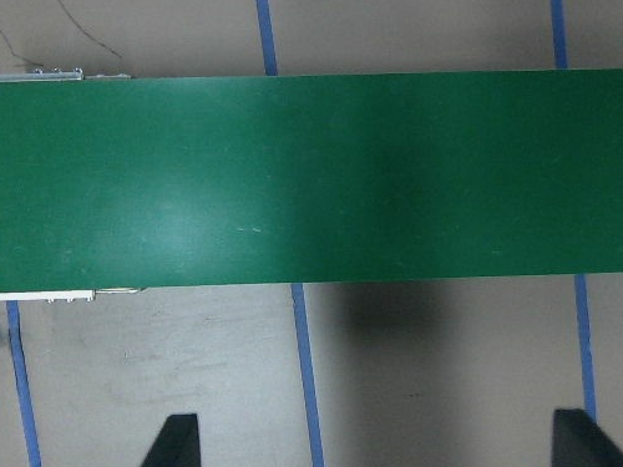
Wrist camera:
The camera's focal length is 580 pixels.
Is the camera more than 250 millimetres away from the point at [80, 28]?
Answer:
yes
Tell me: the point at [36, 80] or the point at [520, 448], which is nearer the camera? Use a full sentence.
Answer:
When the point at [36, 80] and the point at [520, 448] are compared by distance to the camera, the closer is the point at [36, 80].
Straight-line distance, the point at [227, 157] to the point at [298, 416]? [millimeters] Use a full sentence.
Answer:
Between the point at [227, 157] and the point at [298, 416], the distance is 236 millimetres.
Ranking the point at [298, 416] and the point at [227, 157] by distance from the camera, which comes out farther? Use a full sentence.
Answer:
Comparing the point at [227, 157] and the point at [298, 416], the more distant object is the point at [298, 416].
